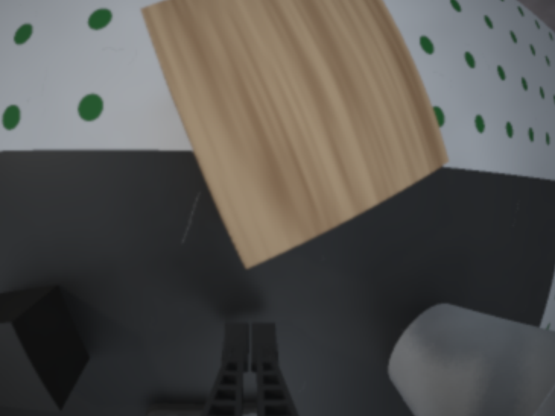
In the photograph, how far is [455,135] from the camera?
0.138 metres

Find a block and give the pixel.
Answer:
(295,100)

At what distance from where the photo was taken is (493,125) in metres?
0.149

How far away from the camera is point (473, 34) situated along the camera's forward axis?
140 millimetres

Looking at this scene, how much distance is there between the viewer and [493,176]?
15.1 cm

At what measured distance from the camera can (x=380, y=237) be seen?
0.426ft

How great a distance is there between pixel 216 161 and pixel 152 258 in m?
0.071

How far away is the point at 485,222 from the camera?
15.2cm

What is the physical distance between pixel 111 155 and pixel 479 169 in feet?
0.638

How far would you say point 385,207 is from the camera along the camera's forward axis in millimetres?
129

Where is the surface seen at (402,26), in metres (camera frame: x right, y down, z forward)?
(0.070, -0.094, 0.124)

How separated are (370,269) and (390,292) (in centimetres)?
2.0

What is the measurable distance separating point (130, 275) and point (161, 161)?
0.048 m

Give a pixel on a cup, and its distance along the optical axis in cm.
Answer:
(470, 371), 8.9 cm

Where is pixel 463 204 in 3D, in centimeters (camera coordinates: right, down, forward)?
(10.8, 0.0, 14.4)

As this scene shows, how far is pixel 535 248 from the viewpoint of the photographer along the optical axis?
181 millimetres
